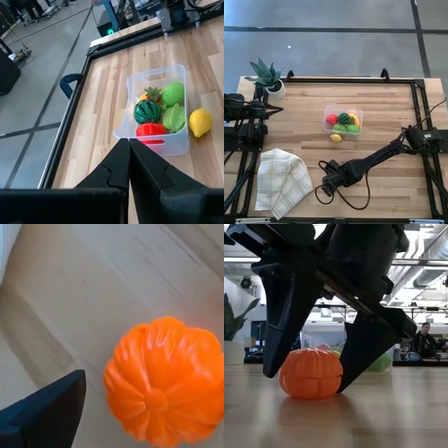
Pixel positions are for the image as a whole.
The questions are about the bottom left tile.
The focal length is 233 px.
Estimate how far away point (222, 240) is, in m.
0.104
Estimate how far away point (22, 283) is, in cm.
13.5
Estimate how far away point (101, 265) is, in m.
0.121
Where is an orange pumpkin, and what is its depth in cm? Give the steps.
Location: (167, 389)
Edge pixels: (146, 441), (190, 327)
Size in pixels = sqrt((190 - 146)**2 + (441 - 327)**2) = 122 px
True size ~ 4.9 cm
Depth = focal length * true size / size in pixels = 233 * 4.9 / 122 = 9.4 cm
